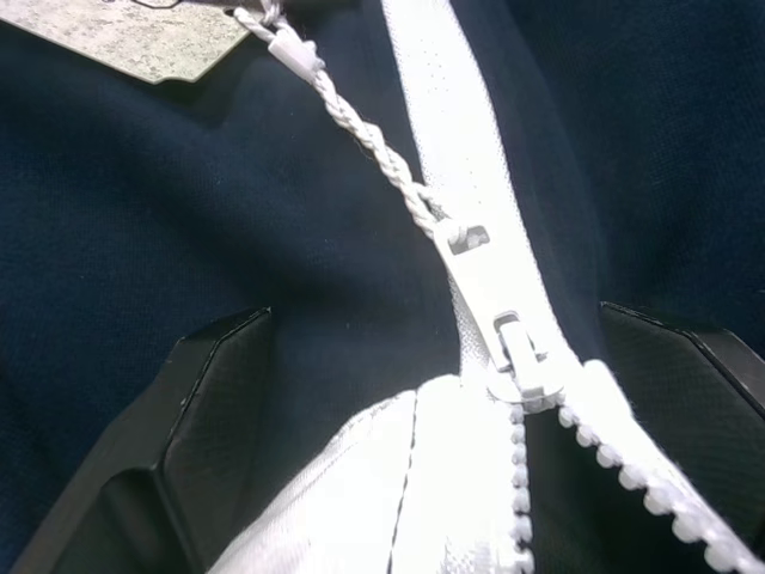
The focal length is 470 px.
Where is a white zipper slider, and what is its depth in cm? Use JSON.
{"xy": [473, 257], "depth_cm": 9.0}
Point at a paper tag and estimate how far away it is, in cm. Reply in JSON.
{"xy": [155, 41], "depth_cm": 10.7}
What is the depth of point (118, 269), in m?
0.098
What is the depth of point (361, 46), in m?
0.112
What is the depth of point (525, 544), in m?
0.068
